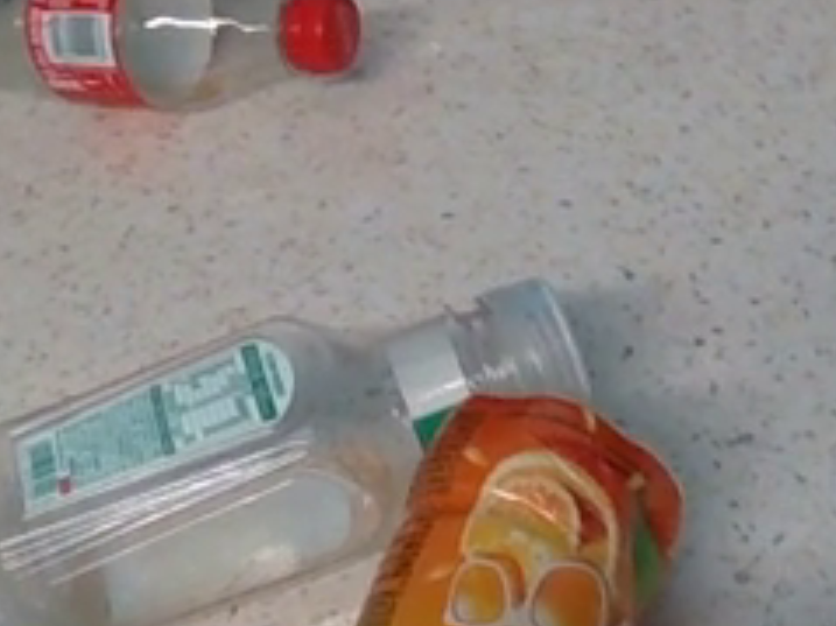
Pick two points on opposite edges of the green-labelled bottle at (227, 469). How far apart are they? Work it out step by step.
Physical size ≈ 15.8 cm
Edge pixels: (2, 548), (580, 346)
Size in pixels = √((580 − 2)² + (548 − 346)²) = 612 px
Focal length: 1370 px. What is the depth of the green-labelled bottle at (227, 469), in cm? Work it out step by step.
Depth = focal length × physical size ÷ size in pixels = 1370 × 15.8 ÷ 612 = 35.4 cm
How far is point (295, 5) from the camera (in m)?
0.489
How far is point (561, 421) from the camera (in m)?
0.313
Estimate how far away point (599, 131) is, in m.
0.466
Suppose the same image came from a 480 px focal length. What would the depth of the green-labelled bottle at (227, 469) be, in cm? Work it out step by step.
Depth = focal length × physical size ÷ size in pixels = 480 × 15.8 ÷ 612 = 12.4 cm
